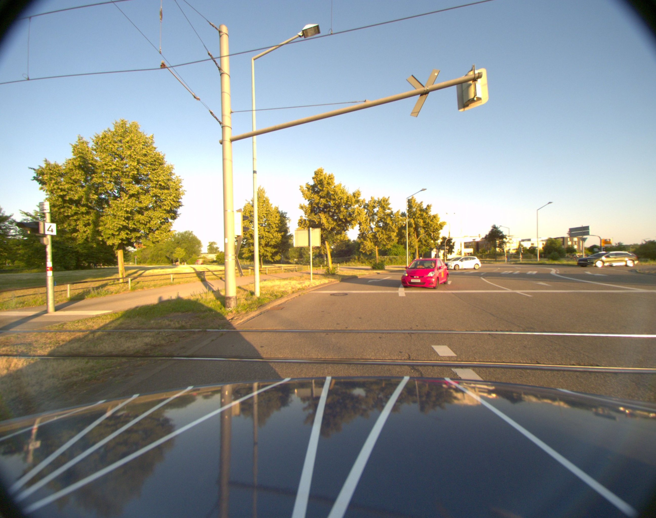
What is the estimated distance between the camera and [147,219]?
13.1 meters

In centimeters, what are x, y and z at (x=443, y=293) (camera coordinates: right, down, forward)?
(498, 140, 1008)

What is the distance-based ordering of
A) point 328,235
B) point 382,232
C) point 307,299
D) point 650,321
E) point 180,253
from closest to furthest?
point 650,321, point 307,299, point 328,235, point 382,232, point 180,253

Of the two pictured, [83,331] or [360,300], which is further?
[360,300]

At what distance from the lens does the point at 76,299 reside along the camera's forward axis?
398 inches

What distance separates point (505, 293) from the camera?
944cm

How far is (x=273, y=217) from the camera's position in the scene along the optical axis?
74.1 ft

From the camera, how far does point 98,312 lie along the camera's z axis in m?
8.06

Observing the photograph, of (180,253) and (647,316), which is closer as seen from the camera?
(647,316)

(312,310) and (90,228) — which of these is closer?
(312,310)

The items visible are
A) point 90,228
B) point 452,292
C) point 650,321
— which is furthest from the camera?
point 90,228

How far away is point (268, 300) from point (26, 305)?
9.07 meters

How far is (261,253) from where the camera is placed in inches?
904

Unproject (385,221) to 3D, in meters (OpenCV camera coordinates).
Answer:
(6.53, -4.64, 26.63)

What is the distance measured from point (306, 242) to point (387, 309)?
8398 millimetres

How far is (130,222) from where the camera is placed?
42.3 feet

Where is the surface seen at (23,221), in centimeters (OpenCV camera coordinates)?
(-3542, -466, 2668)

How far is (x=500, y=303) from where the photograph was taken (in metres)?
7.70

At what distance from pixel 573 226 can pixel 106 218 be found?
46.9 meters

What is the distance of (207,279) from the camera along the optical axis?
660 inches

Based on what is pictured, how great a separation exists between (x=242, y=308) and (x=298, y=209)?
1304 centimetres

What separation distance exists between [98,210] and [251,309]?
1456 cm

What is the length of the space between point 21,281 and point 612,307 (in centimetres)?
3235
